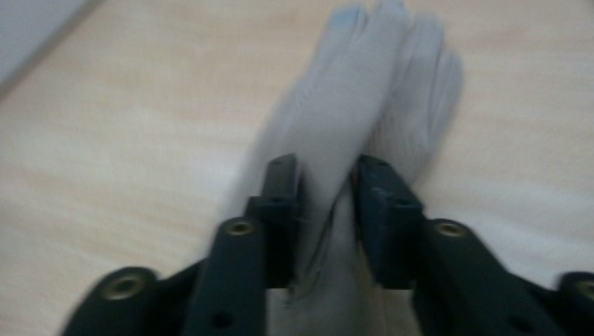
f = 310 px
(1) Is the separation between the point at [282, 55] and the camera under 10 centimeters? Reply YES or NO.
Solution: NO
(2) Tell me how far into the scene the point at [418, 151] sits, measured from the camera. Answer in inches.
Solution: Looks like 5 inches.
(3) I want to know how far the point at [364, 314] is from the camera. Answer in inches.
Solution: The depth is 3 inches.
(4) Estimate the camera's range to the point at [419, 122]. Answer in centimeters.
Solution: Approximately 13 centimeters.
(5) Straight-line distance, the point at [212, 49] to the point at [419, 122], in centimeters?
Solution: 14 centimeters or so.
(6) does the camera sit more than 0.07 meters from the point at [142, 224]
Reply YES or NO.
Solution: YES
